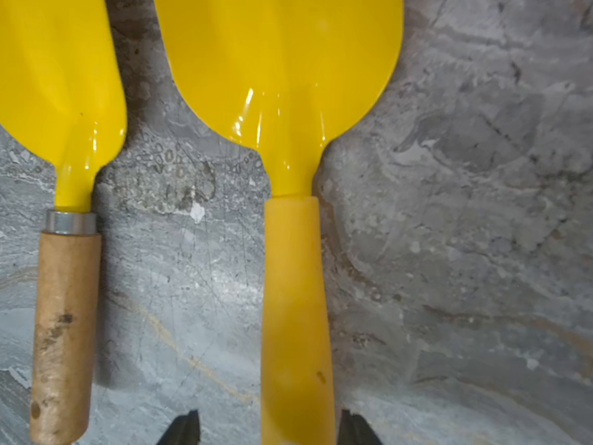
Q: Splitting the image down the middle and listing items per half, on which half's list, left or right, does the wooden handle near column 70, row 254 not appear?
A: right
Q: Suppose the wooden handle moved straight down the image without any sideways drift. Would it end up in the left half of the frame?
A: yes
